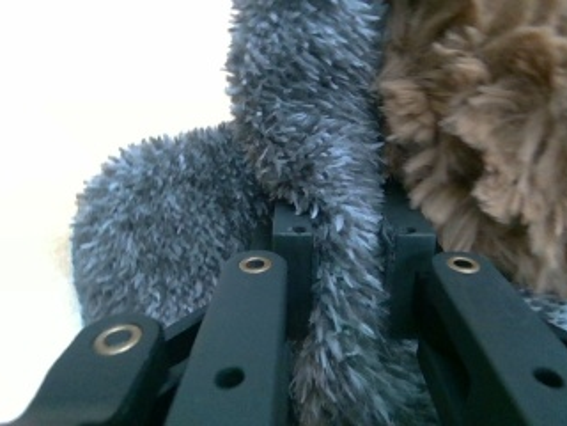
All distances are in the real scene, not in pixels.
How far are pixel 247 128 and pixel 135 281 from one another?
0.05 meters

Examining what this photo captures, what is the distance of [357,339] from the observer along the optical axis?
0.08 m

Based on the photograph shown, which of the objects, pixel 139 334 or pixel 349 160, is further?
pixel 349 160

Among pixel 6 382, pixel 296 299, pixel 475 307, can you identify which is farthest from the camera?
pixel 6 382

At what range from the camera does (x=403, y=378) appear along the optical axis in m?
0.08

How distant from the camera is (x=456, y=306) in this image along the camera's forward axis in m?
0.06

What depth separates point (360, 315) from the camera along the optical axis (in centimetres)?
8.2

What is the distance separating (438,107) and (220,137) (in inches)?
2.83

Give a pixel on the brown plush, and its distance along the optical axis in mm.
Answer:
(543, 134), 78 mm

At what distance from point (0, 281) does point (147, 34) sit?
131 millimetres

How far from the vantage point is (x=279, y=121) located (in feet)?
0.30

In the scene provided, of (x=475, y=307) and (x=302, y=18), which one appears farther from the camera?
(x=302, y=18)

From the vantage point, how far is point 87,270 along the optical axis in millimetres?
110

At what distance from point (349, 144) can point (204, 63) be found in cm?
12.7

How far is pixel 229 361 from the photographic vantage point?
0.06 metres

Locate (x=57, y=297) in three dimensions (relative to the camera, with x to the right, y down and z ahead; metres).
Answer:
(-0.061, 0.023, 0.109)

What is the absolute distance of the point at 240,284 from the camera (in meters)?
0.07

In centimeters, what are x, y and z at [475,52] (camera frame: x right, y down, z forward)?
(4.2, -3.5, 8.1)
